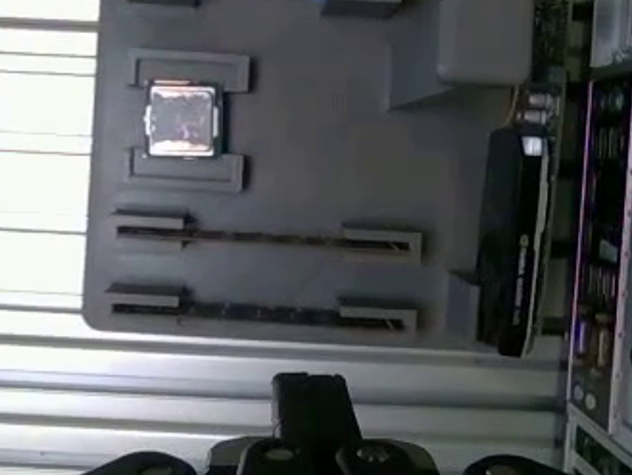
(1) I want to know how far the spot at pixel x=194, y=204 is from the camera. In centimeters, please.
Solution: 36.4 cm.
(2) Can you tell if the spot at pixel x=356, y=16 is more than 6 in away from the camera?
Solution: Yes.
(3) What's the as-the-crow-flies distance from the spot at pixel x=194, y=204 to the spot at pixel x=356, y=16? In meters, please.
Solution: 0.119 m.
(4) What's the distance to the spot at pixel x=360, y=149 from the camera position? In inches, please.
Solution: 14.5 in.
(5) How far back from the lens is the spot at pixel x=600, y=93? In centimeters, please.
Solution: 36.1 cm.
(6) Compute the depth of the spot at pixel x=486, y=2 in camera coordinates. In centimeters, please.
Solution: 23.1 cm.
